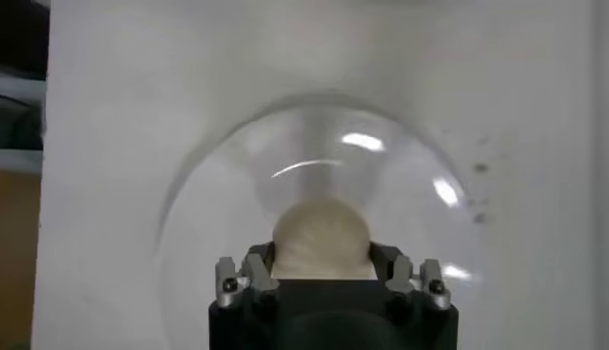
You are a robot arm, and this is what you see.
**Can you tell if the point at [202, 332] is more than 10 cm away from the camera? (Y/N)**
Y.

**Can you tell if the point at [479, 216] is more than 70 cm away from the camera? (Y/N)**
N.

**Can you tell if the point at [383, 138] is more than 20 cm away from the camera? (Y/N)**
Y.

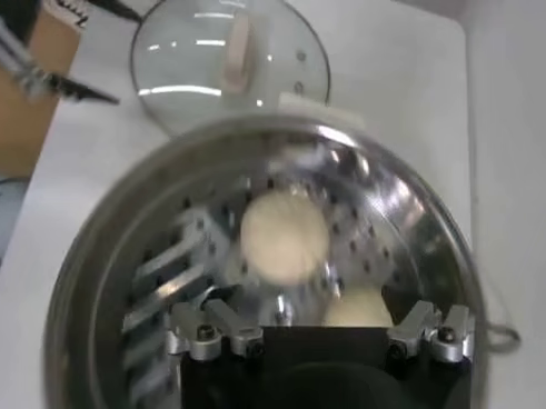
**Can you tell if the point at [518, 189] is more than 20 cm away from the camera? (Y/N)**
Y.

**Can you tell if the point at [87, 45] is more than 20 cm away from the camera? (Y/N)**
Y.

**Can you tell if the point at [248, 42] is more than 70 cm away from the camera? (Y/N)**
N.

